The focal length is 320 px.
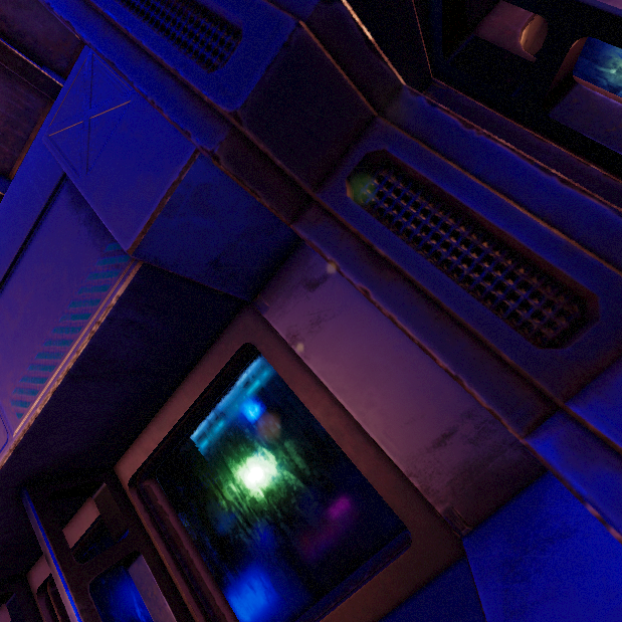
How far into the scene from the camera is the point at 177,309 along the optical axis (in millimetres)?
1449

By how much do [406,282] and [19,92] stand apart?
234cm

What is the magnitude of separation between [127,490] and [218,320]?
47.4 inches

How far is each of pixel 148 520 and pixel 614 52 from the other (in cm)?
328

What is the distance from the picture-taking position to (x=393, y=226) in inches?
29.4

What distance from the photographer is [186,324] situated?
153cm

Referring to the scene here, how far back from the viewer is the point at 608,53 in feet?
4.71

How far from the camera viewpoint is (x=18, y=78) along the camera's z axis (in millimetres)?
1713

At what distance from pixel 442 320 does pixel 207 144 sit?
25.2 inches

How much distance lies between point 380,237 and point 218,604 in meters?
2.11

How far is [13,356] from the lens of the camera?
151 centimetres

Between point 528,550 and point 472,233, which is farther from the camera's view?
point 528,550

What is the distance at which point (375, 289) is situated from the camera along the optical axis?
2.31ft

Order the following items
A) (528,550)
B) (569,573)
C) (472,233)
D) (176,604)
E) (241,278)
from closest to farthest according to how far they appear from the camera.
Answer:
1. (472,233)
2. (569,573)
3. (528,550)
4. (241,278)
5. (176,604)

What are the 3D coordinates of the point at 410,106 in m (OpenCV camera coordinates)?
(0.22, -0.45, 0.71)

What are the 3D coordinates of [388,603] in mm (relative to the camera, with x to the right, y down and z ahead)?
(308, 1163, 1267)

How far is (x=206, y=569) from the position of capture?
71.3 inches

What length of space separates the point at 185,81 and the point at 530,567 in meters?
1.48

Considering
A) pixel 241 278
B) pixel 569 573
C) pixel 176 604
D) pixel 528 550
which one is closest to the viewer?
pixel 569 573

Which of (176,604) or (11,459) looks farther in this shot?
(176,604)

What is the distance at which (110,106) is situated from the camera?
45.2 inches

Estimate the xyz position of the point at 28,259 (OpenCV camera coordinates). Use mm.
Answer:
(-1322, -240, 1519)
